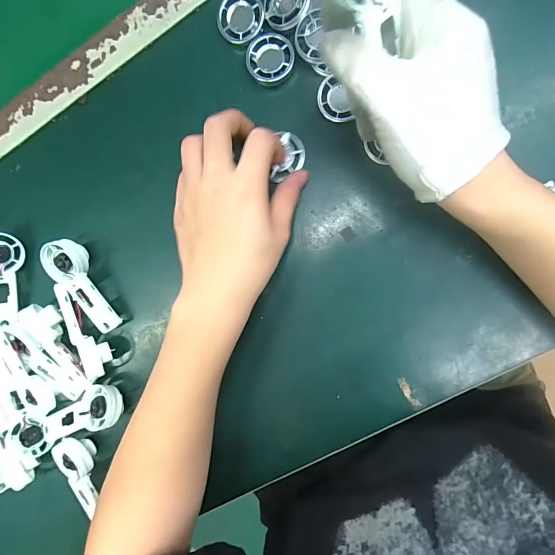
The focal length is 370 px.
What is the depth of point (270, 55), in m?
0.30
